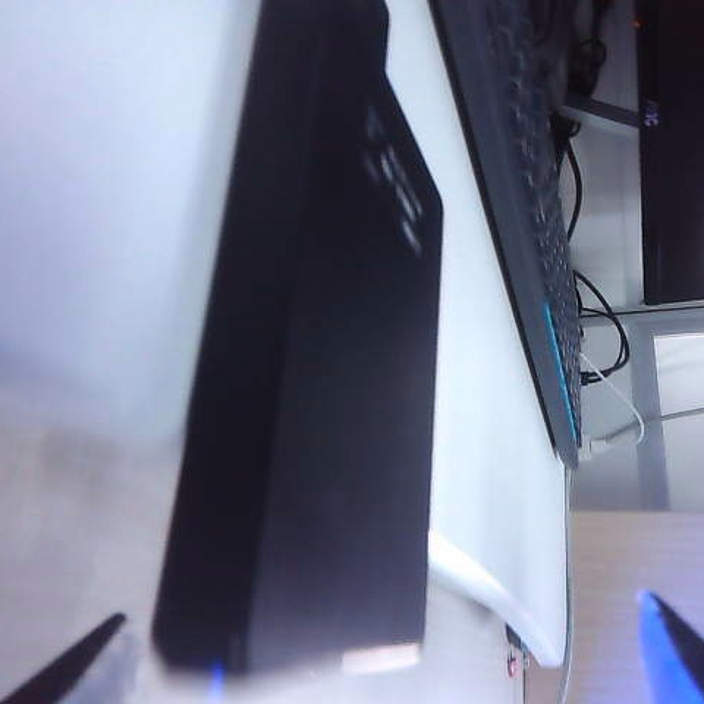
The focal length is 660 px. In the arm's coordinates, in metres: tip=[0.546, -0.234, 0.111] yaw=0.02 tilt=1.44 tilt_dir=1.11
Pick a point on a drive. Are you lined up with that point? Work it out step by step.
Drive: pixel (314, 383)
Spot straight below the gripper: (310, 623)
Error right in the picture ≈ -0.012 m
Error up in the picture ≈ 0.032 m
Picture right, in the arm's axes = (cos(yaw), sin(yaw)) = (cos(0.02), sin(0.02)) = (1.000, 0.020)
Picture up, in the arm's axes = (-sin(yaw), cos(yaw)) = (-0.020, 1.000)
Move = error right × picture right + error up × picture up = -0.012 × (1.000, 0.020) + 0.032 × (-0.020, 1.000) = (-0.013, 0.032) m
New position = tip + move = (0.546, -0.234) + (-0.013, 0.032) = (0.533, -0.202) m
Length of the move = √((-0.013)² + 0.032²) = 0.035 m
Lined up (within 0.02 m)? 0.035 ≥ 0.02, so no
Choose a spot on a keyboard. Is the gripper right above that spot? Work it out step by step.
Keyboard: pixel (528, 206)
Spot straight below the gripper: (310, 623)
Error right in the picture ≈ 0.149 m
Error up in the picture ≈ 0.224 m
Picture right, in the arm's axes = (cos(yaw), sin(yaw)) = (cos(0.02), sin(0.02)) = (1.000, 0.020)
Picture up, in the arm's axes = (-sin(yaw), cos(yaw)) = (-0.020, 1.000)
Move = error right × picture right + error up × picture up = 0.149 × (1.000, 0.020) + 0.224 × (-0.020, 1.000) = (0.145, 0.227) m
New position = tip + move = (0.546, -0.234) + (0.145, 0.227) = (0.691, -0.007) m
Length of the move = √(0.145² + 0.227²) = 0.269 m
Lined up (within 0.02 m)? 0.269 ≥ 0.02, so no
